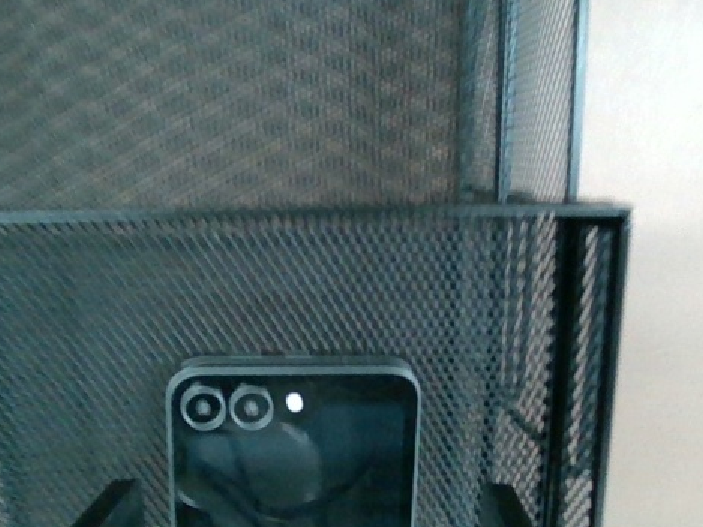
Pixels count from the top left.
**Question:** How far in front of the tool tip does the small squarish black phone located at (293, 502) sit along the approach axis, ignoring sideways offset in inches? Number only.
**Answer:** 0.4

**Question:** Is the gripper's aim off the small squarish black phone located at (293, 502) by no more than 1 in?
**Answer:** yes

